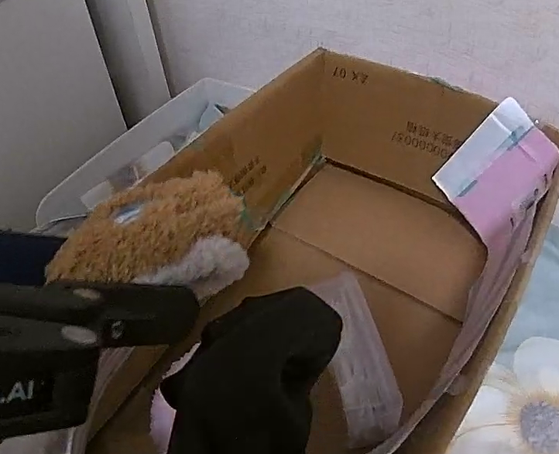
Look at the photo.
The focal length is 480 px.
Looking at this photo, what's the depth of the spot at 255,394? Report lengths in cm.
9 centimetres
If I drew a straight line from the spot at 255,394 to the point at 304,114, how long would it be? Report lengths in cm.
23 centimetres
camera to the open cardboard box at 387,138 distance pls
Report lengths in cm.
30 centimetres
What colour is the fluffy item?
The fluffy item is brown with a pale grey part.
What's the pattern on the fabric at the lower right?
Large pale flowers
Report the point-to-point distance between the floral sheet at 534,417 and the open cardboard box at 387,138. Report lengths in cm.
19 centimetres
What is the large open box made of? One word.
Cardboard
